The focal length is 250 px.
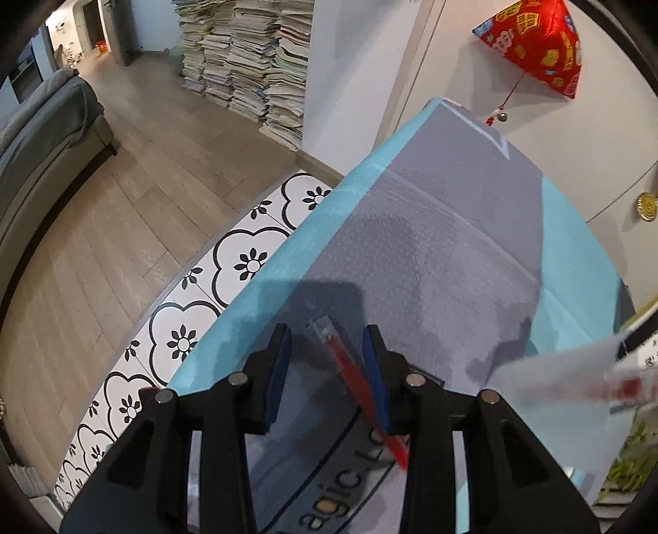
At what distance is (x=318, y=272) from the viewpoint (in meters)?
0.14

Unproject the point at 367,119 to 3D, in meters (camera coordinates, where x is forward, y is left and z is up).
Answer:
(0.517, -0.088, 0.351)

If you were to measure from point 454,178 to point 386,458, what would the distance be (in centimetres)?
21.3

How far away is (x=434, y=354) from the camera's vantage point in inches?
5.23

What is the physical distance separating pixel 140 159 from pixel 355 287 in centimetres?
114.2

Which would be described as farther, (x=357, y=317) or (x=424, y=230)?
(x=424, y=230)

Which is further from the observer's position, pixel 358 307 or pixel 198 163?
pixel 198 163

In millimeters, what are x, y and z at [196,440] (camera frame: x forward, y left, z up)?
(95, 70, -90)

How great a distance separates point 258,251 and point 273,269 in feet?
1.90

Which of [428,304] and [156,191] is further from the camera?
[156,191]

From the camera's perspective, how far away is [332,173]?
29.75 inches

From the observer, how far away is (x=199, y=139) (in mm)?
830

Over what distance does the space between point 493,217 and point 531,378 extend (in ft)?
0.45

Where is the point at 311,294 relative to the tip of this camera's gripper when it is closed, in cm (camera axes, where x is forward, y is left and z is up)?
(0.6, 1.0, 2.0)

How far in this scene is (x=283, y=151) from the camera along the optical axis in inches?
33.31

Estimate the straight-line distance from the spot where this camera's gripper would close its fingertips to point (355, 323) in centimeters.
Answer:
1.5

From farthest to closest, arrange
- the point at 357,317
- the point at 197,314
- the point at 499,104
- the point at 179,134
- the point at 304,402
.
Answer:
the point at 179,134
the point at 197,314
the point at 499,104
the point at 357,317
the point at 304,402

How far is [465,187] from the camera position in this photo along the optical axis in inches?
7.31

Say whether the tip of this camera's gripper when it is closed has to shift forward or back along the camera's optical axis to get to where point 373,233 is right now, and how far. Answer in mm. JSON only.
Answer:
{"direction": "forward", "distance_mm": 25}

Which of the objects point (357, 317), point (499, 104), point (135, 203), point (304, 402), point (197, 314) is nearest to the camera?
point (304, 402)

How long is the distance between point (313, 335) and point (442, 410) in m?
0.08

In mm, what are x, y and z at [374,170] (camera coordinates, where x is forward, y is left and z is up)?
(175, -32, 72)

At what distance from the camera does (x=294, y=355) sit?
123 mm

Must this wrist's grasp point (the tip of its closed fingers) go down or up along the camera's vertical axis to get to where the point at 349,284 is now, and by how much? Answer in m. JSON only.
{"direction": "up", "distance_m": 0.026}

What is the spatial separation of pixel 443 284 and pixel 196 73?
1387 millimetres

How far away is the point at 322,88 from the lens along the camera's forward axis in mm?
510

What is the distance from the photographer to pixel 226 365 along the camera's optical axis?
11.6cm
